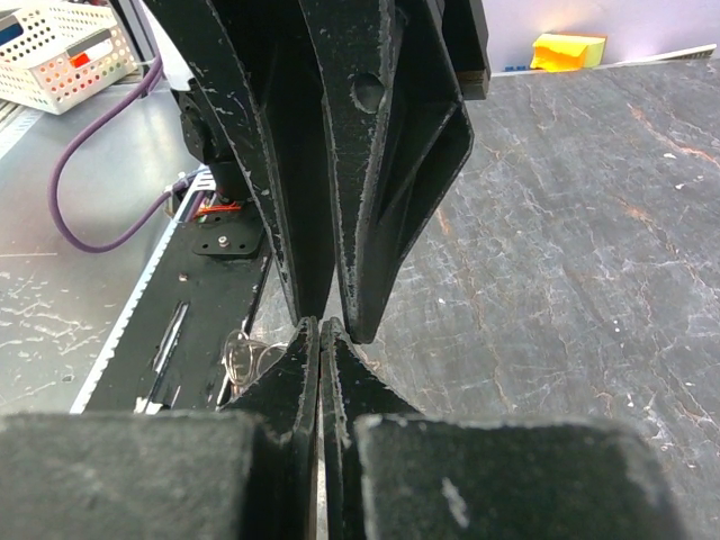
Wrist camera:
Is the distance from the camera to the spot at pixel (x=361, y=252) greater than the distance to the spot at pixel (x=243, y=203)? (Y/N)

N

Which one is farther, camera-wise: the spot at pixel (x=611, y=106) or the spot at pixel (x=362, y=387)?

the spot at pixel (x=611, y=106)

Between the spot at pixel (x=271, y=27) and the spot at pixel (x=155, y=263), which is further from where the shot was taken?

the spot at pixel (x=155, y=263)

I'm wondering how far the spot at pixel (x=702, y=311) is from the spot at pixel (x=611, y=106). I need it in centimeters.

28.6 centimeters

